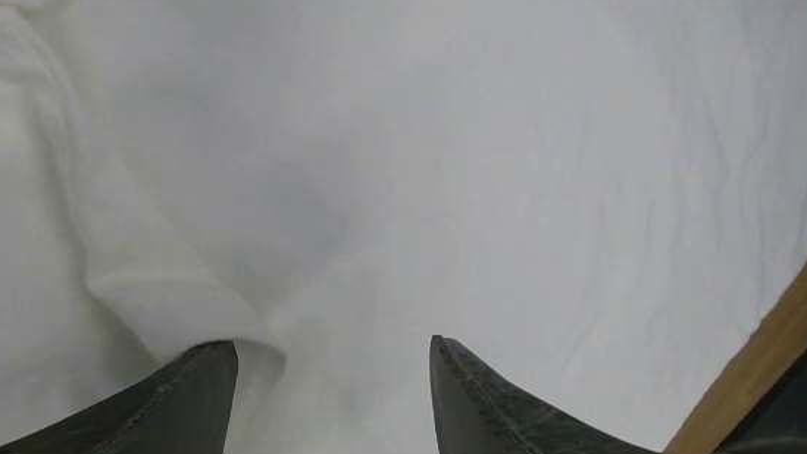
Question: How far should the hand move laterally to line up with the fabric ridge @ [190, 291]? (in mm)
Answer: 41 millimetres to the left, more or less.

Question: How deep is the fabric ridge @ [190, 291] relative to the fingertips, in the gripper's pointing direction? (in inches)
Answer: 0.8 inches forward.

